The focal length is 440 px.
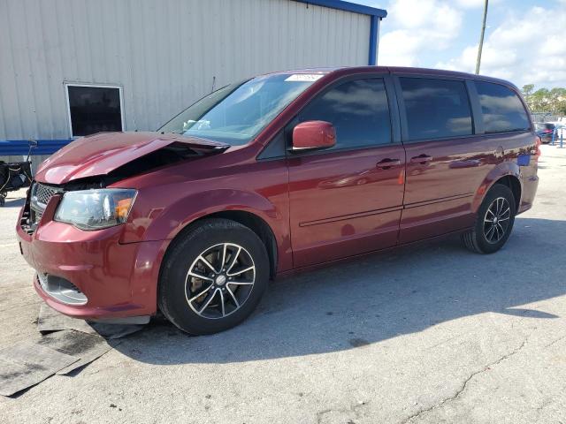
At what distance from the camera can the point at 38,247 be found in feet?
8.84

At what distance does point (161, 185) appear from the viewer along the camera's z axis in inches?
105

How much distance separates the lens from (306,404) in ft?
7.63

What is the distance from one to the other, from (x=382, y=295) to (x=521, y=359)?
1195 mm

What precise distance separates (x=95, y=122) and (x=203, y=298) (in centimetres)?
849

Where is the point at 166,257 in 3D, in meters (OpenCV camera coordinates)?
(-0.73, 0.29, 2.76)

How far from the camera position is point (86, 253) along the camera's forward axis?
2529mm

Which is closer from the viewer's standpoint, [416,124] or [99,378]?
[99,378]

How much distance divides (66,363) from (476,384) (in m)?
2.41

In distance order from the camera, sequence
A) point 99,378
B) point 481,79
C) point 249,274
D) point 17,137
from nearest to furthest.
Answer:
point 99,378 < point 249,274 < point 481,79 < point 17,137

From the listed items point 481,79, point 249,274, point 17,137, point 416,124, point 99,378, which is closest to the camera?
point 99,378

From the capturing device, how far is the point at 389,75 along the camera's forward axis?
12.6ft

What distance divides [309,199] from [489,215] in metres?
2.53

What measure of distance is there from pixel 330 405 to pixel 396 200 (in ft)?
6.49

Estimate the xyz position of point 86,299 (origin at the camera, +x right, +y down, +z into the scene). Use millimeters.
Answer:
(-1182, 523, 2635)

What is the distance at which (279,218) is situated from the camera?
3.14m

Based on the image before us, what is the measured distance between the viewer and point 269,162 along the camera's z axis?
10.1 feet

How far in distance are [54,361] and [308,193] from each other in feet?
6.48

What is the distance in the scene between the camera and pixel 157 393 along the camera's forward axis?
2.40 meters

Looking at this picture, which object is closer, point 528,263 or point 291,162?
point 291,162

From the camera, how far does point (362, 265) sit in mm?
4500

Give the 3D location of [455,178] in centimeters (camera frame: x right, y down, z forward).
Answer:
(165, -32, 421)

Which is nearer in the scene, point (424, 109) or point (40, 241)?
point (40, 241)
